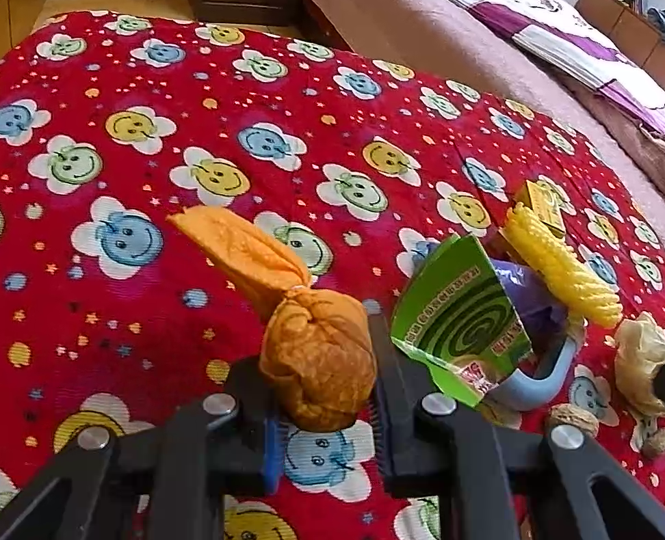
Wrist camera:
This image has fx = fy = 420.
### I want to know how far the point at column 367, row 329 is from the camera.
~95 mm

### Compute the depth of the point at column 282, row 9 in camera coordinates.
~1473 mm

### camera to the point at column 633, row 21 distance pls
~2094 mm

